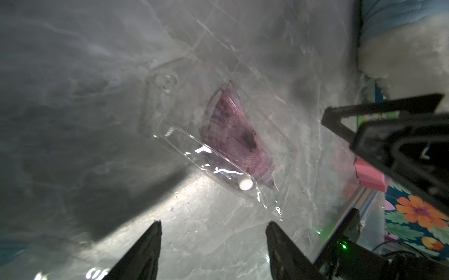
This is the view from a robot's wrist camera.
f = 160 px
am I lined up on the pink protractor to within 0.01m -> No.
